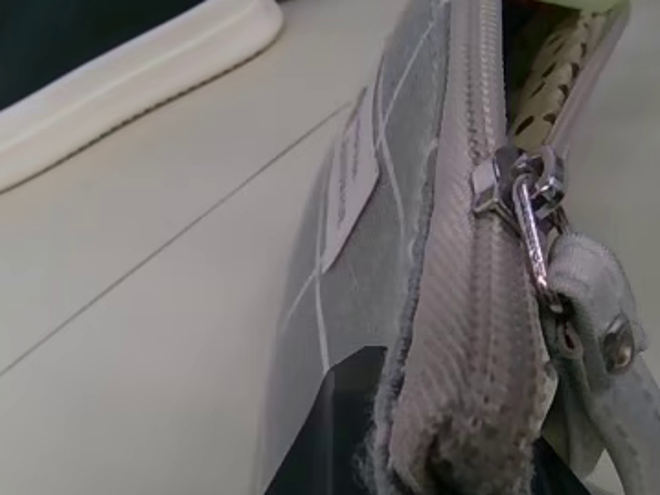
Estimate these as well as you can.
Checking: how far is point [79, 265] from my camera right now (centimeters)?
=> 29.1 centimeters
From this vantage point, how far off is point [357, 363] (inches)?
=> 3.1 inches
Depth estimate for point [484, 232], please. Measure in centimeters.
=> 7.3 centimeters
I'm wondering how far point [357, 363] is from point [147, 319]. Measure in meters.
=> 0.179 meters
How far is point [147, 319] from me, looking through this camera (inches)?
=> 9.6 inches
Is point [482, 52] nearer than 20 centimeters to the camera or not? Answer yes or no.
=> yes
